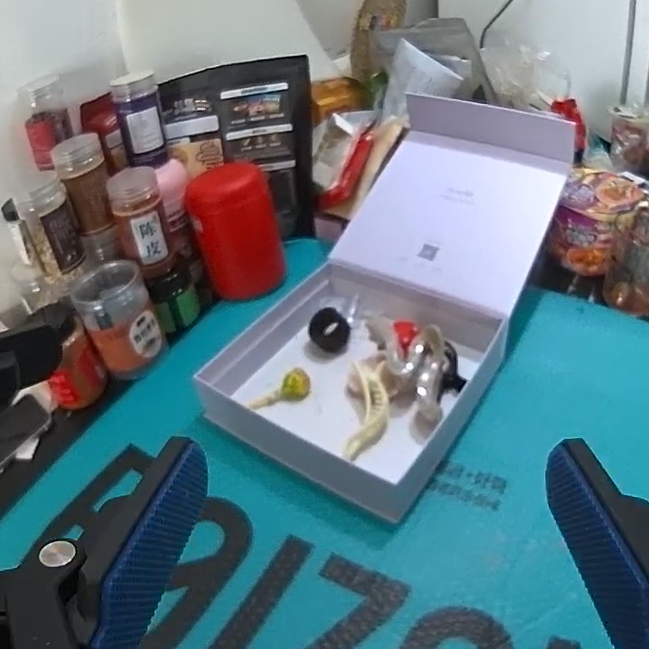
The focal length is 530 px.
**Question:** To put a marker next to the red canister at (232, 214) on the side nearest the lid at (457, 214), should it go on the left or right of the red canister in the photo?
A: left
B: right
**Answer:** B

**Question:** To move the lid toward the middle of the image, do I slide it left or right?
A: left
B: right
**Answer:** A

